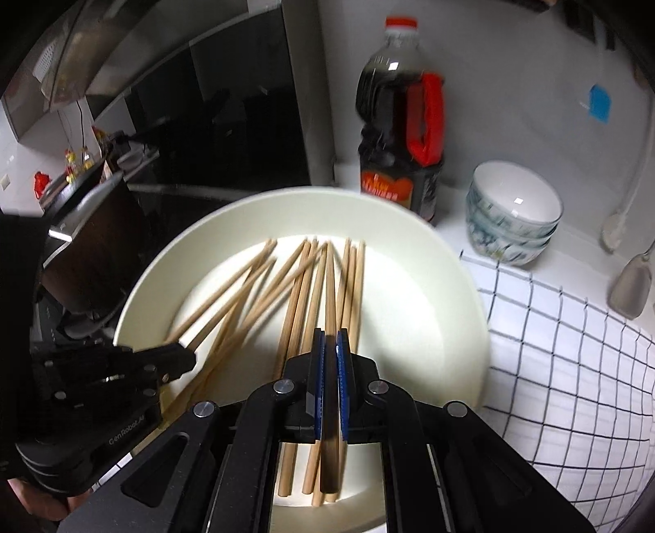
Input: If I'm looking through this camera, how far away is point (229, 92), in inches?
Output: 10.0 inches from the camera.
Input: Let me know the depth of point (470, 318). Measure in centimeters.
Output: About 15.1 centimeters.
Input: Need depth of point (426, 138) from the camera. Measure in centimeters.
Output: Close to 20.1 centimeters.
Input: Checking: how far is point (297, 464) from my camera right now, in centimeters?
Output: It's roughly 14.2 centimeters from the lens.
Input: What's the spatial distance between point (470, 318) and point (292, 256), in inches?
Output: Close to 7.1 inches.
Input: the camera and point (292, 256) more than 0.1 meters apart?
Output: yes
